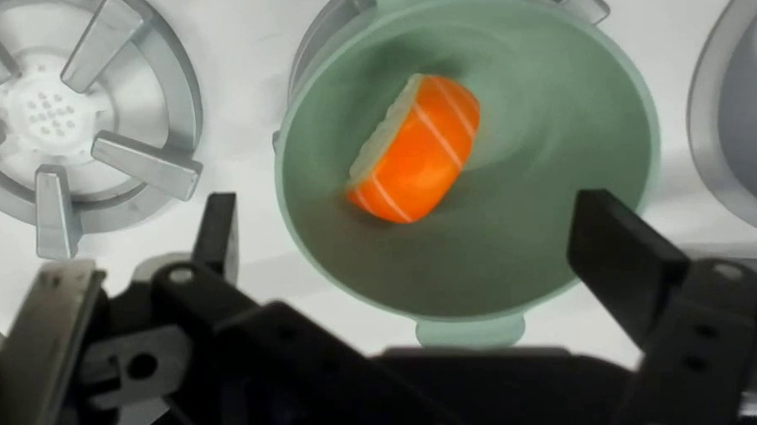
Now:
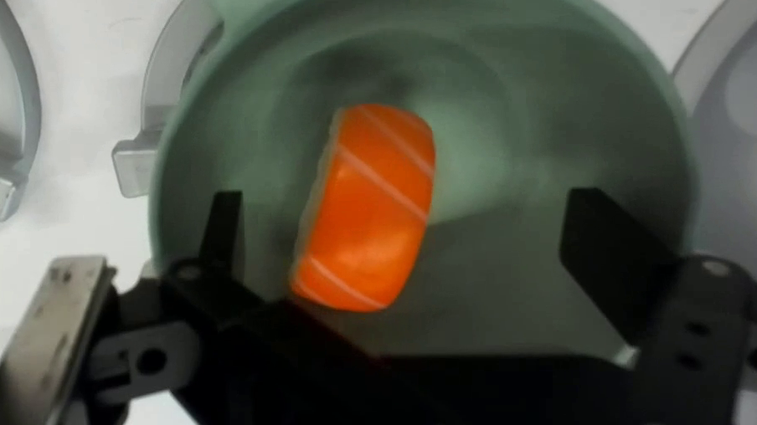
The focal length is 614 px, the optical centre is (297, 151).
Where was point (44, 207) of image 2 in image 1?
[206, 186]
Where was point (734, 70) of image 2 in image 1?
out of view
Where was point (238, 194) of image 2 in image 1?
moved
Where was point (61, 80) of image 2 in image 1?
[218, 87]
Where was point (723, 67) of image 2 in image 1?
[751, 26]
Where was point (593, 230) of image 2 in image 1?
on the gripper
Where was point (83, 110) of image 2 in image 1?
[236, 108]
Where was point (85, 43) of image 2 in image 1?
[237, 56]
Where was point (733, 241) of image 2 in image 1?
out of view
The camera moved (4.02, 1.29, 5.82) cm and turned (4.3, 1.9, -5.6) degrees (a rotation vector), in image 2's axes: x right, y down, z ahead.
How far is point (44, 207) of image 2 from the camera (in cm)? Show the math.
Same point in image 1: (206, 186)
Lens distortion: small
Without the rotation = (206, 186) rotated by (-4.3, -1.9, 5.6) degrees = (179, 223)
Shift in x = 179 - 44 = 135 px
Pixels from centre = 179 - 297 = -118 px
Depth = (focal length × move right - pixels from centre × move ahead) / shift = (614 × 4.02 - (-118) × 5.82) / 135 = (2468.28 - (-686.76)) / 135 = 3155.04 / 135 = 23.4 cm
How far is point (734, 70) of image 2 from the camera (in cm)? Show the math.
Same point in image 1: out of view, so can't triangulate
Depth ≈ 19.5 cm
